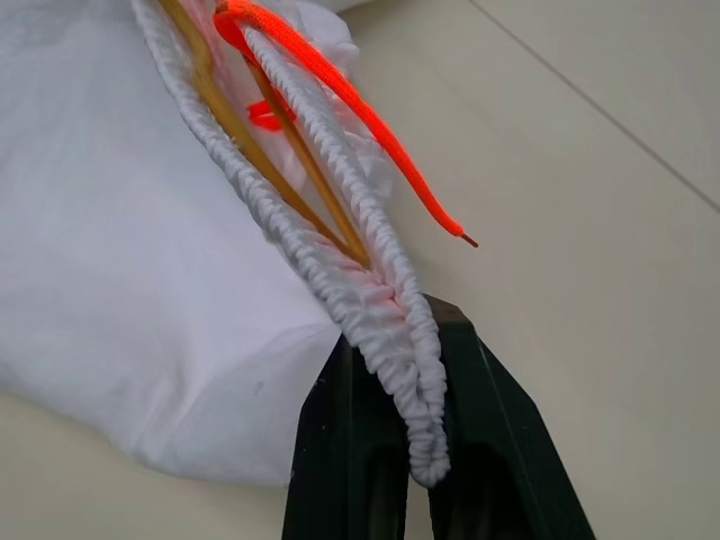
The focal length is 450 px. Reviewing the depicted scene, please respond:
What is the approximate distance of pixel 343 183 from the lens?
0.08 m

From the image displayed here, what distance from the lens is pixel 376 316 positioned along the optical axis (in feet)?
0.22

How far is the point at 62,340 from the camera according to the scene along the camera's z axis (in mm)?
159

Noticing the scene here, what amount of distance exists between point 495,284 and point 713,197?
14.9cm

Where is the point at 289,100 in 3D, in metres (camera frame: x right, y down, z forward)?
(-0.014, -0.036, 0.093)

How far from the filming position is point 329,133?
8.6cm

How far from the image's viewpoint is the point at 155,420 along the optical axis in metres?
0.15

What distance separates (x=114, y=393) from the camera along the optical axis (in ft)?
0.50

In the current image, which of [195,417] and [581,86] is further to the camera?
[581,86]

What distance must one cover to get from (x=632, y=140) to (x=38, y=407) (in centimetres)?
32.5

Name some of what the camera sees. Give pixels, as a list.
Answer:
- bright orange cord [358, 102]

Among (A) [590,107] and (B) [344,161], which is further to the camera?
(A) [590,107]

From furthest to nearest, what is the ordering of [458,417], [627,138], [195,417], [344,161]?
[627,138] > [195,417] > [344,161] > [458,417]

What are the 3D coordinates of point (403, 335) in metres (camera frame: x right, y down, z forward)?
(0.007, 0.010, 0.066)

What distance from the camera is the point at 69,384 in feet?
0.50

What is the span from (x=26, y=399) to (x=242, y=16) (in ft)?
0.53

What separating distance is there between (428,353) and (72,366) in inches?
5.72

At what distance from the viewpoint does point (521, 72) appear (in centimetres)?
26.5
